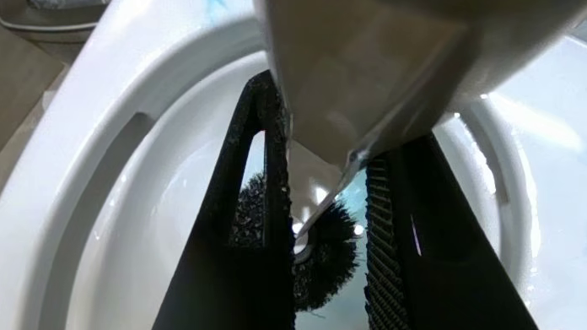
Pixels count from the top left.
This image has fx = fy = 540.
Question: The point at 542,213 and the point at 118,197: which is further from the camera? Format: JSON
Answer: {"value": "point at 118,197"}

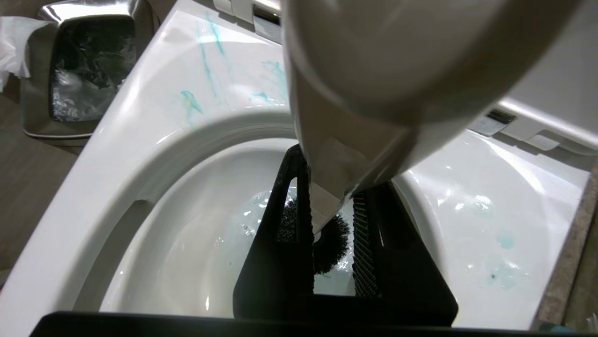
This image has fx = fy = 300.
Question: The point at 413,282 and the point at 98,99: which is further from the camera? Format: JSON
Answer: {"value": "point at 98,99"}

